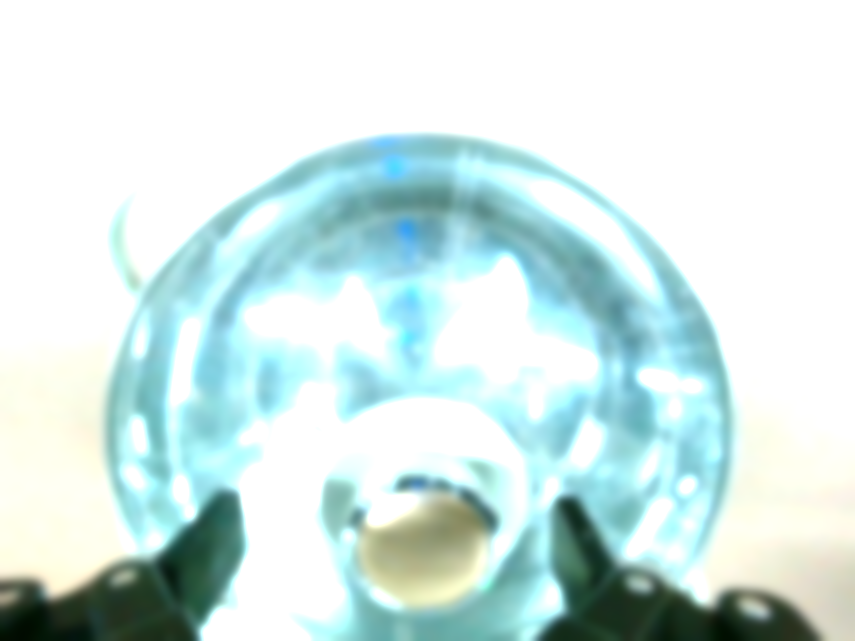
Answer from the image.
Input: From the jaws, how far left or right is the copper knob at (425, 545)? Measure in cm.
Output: 0.9cm to the right
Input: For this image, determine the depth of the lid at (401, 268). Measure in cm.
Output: about 26.5cm
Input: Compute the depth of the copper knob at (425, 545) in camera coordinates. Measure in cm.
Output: about 14.2cm
